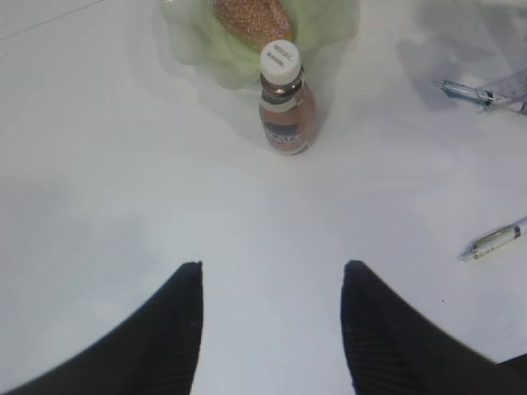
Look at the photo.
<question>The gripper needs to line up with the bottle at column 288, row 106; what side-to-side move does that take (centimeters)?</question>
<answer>That's 1.7 cm to the right.</answer>
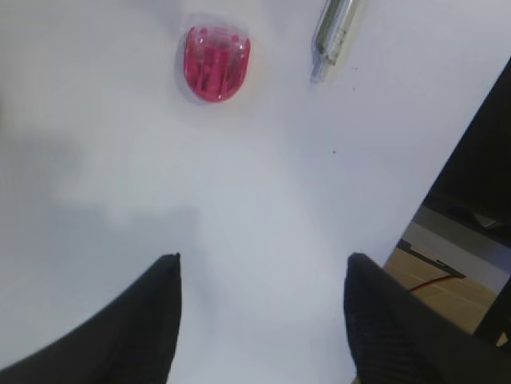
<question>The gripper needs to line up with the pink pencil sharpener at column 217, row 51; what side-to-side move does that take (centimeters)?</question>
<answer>That's 2.5 cm to the left.</answer>
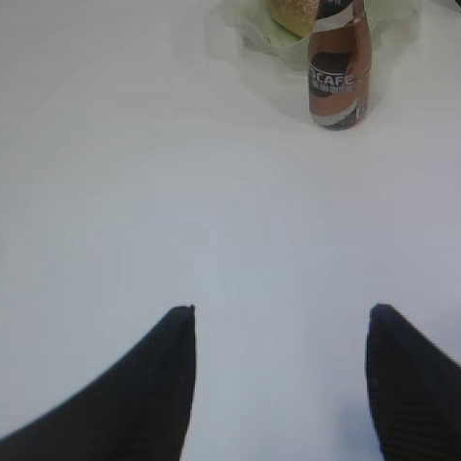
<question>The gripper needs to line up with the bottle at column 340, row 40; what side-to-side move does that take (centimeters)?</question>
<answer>That's 5.3 cm to the right.</answer>
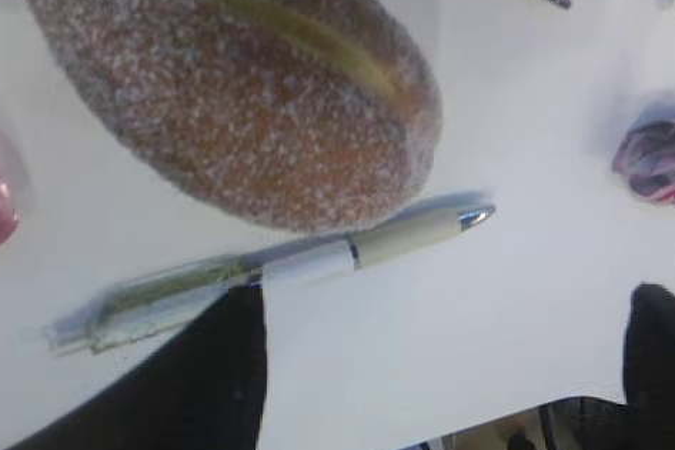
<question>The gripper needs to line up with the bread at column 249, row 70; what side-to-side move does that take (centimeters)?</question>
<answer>That's 4.0 cm to the left.</answer>
